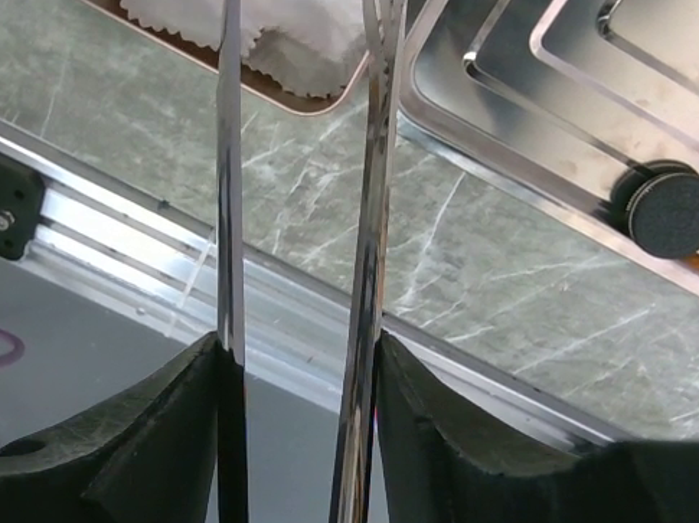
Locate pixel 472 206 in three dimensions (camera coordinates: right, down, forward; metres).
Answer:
(0.070, -0.031, 0.329)

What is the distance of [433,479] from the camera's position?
70 mm

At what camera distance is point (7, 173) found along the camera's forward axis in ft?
1.076

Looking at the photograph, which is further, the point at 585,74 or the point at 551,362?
the point at 551,362

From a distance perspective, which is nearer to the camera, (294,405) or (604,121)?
(604,121)

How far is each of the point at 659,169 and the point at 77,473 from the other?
12.74 inches

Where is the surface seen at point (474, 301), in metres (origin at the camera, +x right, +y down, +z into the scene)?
(0.079, 0.026, 0.364)

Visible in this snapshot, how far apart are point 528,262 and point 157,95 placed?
23.4 cm

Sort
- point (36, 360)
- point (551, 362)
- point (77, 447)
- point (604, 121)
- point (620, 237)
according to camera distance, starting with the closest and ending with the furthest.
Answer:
point (77, 447)
point (604, 121)
point (620, 237)
point (551, 362)
point (36, 360)

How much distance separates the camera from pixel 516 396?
0.402 m

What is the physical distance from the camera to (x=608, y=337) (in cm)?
37.0

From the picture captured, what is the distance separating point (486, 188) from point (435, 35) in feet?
0.288

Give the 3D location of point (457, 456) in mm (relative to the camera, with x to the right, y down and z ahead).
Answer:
(13, 24, 69)

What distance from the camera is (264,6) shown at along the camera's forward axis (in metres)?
0.254

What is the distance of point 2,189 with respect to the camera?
13.14 inches

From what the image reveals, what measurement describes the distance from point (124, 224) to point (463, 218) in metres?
0.209

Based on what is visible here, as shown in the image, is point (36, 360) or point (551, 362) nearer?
point (551, 362)

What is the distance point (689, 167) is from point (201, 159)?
26.6 cm

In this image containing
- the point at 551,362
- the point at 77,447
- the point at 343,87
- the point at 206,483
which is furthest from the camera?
the point at 551,362

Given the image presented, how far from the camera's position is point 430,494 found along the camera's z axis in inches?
2.83

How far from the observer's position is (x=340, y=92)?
10.65 inches

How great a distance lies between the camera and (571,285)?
352 millimetres

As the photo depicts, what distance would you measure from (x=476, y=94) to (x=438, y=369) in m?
0.188
